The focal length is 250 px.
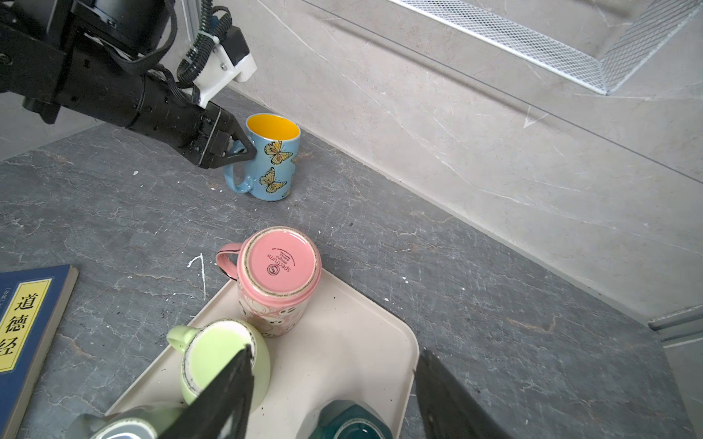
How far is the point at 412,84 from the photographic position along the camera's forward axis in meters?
0.47

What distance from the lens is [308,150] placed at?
0.56m

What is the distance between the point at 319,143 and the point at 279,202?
0.20 m

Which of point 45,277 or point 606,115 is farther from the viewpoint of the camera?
point 606,115

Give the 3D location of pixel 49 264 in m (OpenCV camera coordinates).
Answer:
(-0.366, 0.053, 0.312)

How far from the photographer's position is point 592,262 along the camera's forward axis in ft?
1.62

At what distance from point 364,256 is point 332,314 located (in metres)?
0.11

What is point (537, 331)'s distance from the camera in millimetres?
414

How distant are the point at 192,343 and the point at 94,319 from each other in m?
0.18

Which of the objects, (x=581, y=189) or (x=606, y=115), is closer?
(x=606, y=115)

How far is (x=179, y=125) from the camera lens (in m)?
0.26

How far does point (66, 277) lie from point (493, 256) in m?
0.67

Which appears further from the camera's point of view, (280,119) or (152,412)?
(280,119)

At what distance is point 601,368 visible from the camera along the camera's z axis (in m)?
0.40

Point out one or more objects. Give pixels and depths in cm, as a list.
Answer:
- butterfly mug (276, 159): 38.5 cm
- tray (353, 304): 36.7 cm

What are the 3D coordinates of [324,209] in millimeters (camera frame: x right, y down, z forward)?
(-27, -18, 469)

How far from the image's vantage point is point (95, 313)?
29.2 centimetres

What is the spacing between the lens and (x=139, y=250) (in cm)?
34.7
